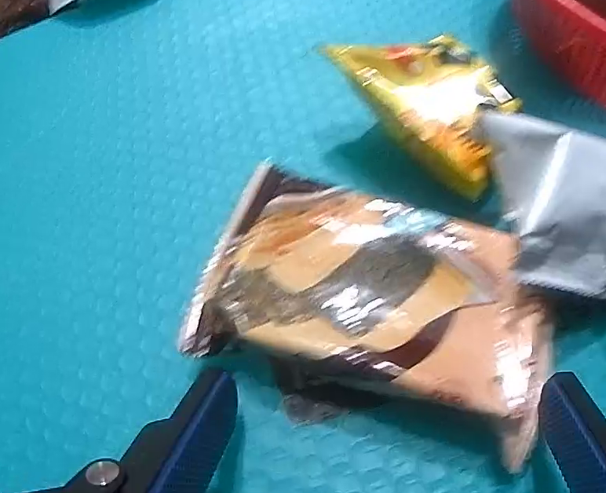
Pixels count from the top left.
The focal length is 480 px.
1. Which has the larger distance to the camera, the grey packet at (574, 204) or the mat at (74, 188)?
the mat
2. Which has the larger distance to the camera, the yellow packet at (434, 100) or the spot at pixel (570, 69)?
the spot at pixel (570, 69)
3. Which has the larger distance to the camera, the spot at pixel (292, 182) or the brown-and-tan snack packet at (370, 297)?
the spot at pixel (292, 182)
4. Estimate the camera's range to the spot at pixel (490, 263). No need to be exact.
0.12m
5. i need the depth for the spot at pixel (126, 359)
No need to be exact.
0.14m
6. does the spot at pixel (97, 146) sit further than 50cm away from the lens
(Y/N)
N
